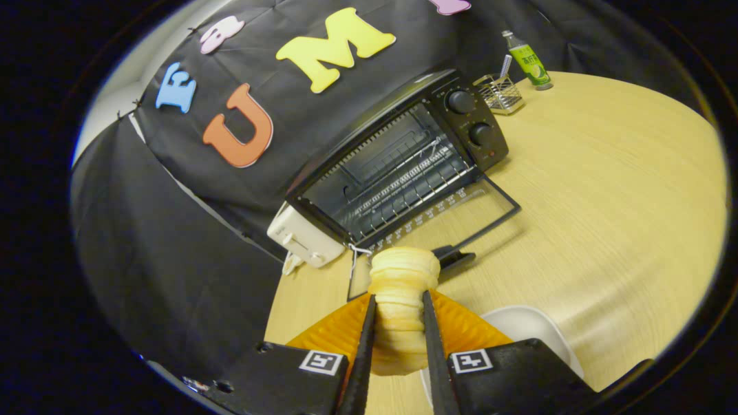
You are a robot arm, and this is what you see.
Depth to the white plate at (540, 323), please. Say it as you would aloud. Five inches.
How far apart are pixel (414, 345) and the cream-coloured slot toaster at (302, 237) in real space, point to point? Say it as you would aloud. Fifteen inches.
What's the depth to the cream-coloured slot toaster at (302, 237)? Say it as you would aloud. Eighteen inches.
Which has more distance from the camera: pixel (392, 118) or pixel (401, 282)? Pixel (392, 118).
